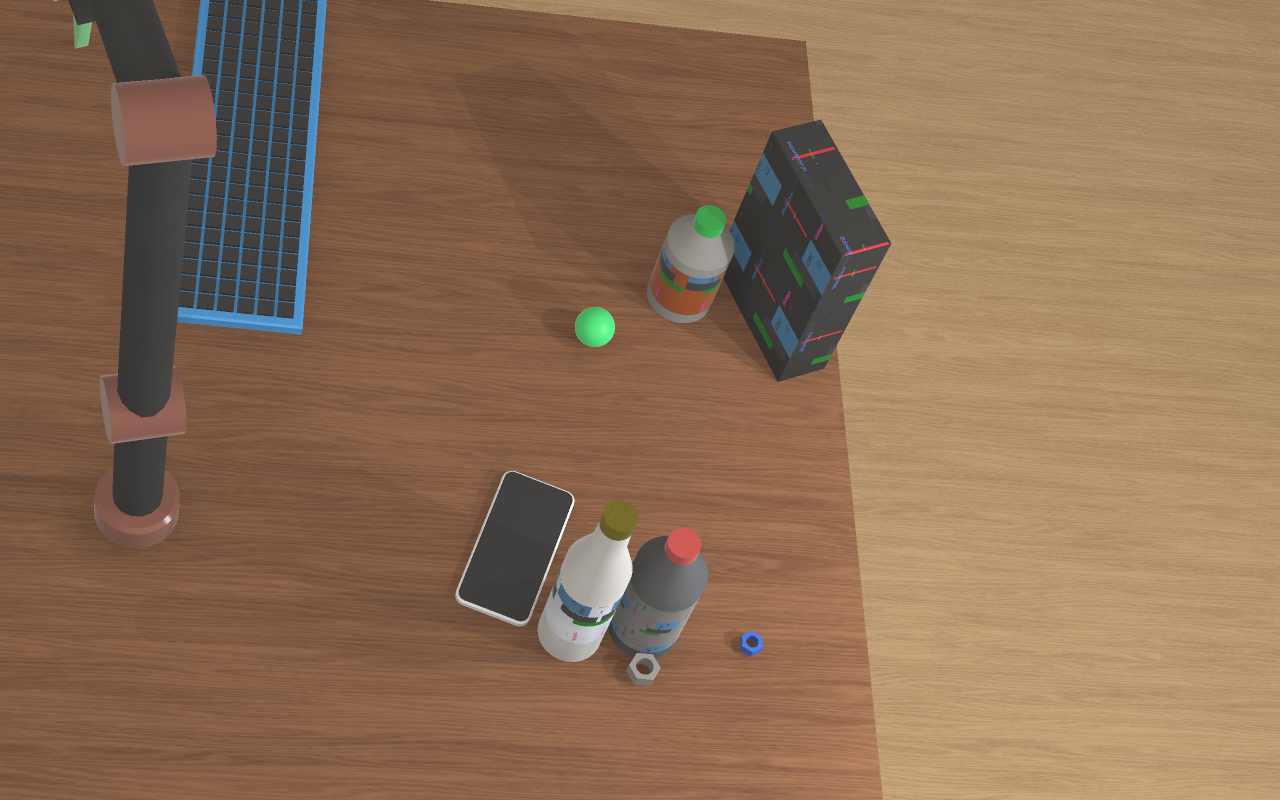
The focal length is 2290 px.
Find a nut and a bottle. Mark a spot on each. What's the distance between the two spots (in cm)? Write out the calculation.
Nut: pixel (753, 638), depth ≈ 214.1 cm
Bottle: pixel (691, 265), depth ≈ 223.3 cm
Offset in the image plane ≈ 35.9 cm
Depth offset = 223.3 - 214.1 = 9.2 cm
Straight-line distance = √(offset in the image plane² + depth offset²) = √(35.9² + 9.2²) = 37.1 cm
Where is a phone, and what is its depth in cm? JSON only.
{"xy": [515, 548], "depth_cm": 213.3}
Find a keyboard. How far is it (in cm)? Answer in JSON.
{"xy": [254, 165], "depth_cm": 228.1}
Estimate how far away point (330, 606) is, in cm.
207.2
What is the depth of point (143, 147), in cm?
154.8
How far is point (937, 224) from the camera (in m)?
3.625
